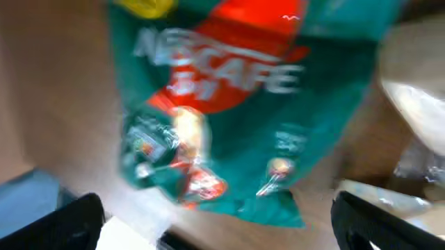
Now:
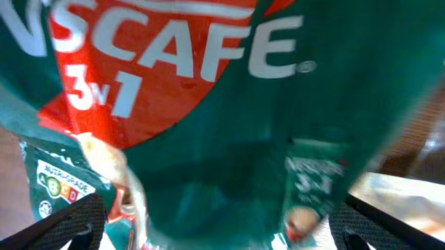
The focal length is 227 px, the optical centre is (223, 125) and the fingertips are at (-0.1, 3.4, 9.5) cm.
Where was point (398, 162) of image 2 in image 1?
[377, 178]
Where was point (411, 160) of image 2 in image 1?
[387, 179]
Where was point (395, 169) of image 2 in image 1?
[375, 183]
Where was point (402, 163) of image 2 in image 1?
[380, 180]
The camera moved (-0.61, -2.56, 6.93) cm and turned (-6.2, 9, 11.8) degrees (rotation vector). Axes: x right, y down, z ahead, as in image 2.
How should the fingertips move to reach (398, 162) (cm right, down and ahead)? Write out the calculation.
In image 1: (377, 178)
Lens distortion: small
Corrected for the turn = (377, 178) rotated by (6.2, -9, -11.8) degrees = (333, 124)
Parallax in x = 333 - 398 = -65 px
Pixels from centre = 333 - 223 = 110 px
Depth = (focal length · move right - pixels from centre · move ahead) / parallax = (227 · (-0.61) - 110 · 6.93) / (-65) = (-138.47 - 762.3) / (-65) = -900.77 / (-65) = 13.9 cm
Right of the camera ≈ 10.9 cm
Down from the camera ≈ 2.3 cm
Offset = (right, down, depth) - fingertips = (10.9, 2.3, 13.9) - (-0.1, 3.4, 9.5) = (11.0, -1.1, 4.4) cm
If I closed now, would that point be between the fingertips? no
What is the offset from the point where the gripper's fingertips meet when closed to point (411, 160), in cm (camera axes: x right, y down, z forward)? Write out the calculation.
In image 1: (387, 179)
Lens distortion: small
Corrected for the turn = (387, 179) rotated by (6.2, -9, -11.8) degrees = (341, 123)
Parallax in x = 341 - 411 = -70 px
Pixels from centre = 341 - 223 = 118 px
Depth = (focal length · move right - pixels from centre · move ahead) / parallax = (227 · (-0.61) - 118 · 6.93) / (-70) = (-138.47 - 817.74) / (-70) = -956.21 / (-70) = 13.7 cm
Right of the camera ≈ 11.5 cm
Down from the camera ≈ 2.1 cm
Offset = (right, down, depth) - fingertips = (11.5, 2.1, 13.7) - (-0.1, 3.4, 9.5) = (11.6, -1.3, 4.2) cm
If I closed now, would that point be between the fingertips? no
